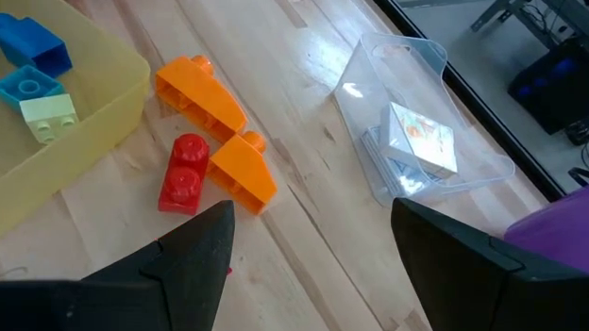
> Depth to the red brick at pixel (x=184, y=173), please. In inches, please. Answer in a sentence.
The red brick at pixel (x=184, y=173) appears at a camera distance of 9.4 in.
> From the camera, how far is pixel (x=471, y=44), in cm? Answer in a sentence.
Measured from the camera, pixel (x=471, y=44) is 260.8 cm away.
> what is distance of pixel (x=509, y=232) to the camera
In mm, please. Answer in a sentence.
Along the camera's viewing axis, pixel (x=509, y=232) is 364 mm out.
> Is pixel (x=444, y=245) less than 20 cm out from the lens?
Yes
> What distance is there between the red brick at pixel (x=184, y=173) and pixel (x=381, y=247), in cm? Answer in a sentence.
The red brick at pixel (x=184, y=173) and pixel (x=381, y=247) sit about 20.7 cm from each other.
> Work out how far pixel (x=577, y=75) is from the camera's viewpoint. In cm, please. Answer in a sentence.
Pixel (x=577, y=75) is at a depth of 216.3 cm.
